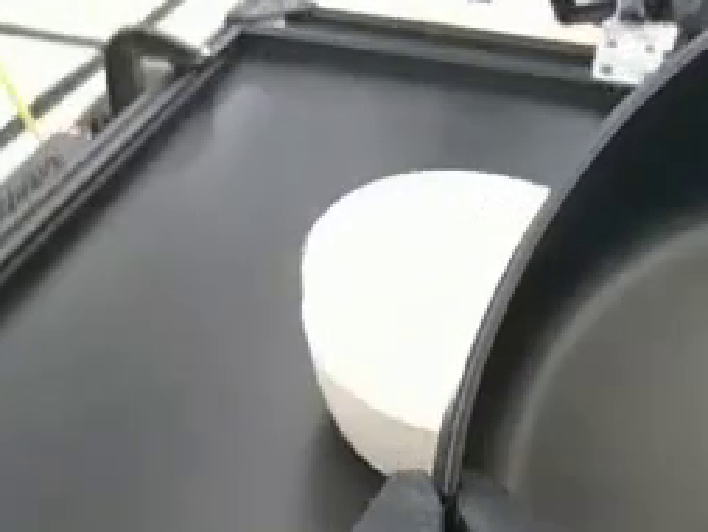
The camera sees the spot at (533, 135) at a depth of 670 millimeters.
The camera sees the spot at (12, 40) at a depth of 2977 millimeters.
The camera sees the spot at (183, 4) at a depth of 3251 millimeters.
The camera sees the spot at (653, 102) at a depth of 117 millimeters.
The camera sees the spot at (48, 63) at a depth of 2848 millimeters.
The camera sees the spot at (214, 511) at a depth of 384 millimeters.
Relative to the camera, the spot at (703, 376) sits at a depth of 146 millimeters.
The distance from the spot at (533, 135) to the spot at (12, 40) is 2681 millimeters.
